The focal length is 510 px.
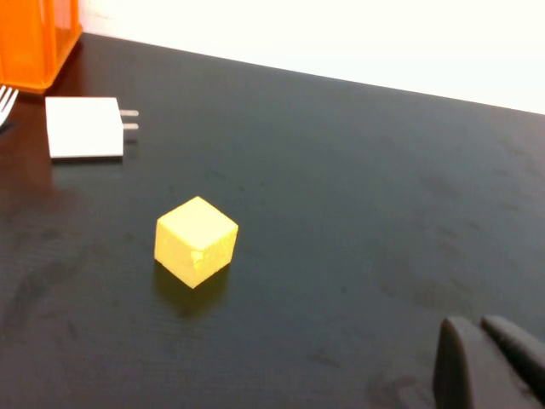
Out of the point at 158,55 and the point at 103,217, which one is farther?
the point at 158,55

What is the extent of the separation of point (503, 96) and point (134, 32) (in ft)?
1.462

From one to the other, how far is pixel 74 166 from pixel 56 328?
142 millimetres

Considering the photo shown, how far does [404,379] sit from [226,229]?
0.143 metres

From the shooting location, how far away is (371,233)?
408mm

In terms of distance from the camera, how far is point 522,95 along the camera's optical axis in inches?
25.52

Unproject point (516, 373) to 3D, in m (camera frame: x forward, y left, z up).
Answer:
(0.091, -0.043, -0.028)

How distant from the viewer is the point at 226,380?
11.36 inches

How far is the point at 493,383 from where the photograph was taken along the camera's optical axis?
86 millimetres

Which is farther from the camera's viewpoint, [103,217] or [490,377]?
[103,217]

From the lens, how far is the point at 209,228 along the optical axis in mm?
323

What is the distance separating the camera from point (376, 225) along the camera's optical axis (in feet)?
1.366

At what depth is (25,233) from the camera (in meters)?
0.328

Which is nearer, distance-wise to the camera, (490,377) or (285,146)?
(490,377)

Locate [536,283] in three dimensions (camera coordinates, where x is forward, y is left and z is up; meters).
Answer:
(0.412, -0.209, -0.054)

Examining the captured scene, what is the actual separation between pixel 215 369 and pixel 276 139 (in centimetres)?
24.0

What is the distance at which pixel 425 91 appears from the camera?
24.82 inches

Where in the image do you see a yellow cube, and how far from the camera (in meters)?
(196, 240), 0.313 meters
